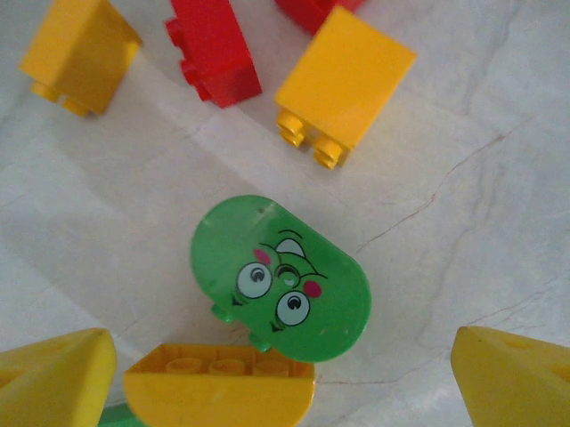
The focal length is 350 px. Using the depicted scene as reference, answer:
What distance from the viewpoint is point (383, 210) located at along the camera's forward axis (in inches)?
5.56

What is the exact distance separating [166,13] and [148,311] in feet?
0.426

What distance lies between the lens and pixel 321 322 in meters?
0.110

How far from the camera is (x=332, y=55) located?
0.114 metres

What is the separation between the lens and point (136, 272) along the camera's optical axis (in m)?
0.148

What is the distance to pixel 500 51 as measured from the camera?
0.140 m

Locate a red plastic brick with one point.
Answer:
[313, 11]

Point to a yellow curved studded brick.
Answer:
[218,391]

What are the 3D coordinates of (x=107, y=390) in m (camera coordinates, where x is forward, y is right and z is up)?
(0.091, -0.045, -0.046)

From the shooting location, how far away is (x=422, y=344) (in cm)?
13.7

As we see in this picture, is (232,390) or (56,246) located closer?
(232,390)

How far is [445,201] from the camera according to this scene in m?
0.139

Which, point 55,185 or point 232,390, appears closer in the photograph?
point 232,390

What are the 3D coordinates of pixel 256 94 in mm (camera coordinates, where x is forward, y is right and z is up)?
(147, -10, 50)

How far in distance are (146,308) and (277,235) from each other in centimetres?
7.3

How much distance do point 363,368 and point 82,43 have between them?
16.2cm

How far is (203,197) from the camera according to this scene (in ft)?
0.483

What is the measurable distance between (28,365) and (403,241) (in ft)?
0.407

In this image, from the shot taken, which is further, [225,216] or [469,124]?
[469,124]
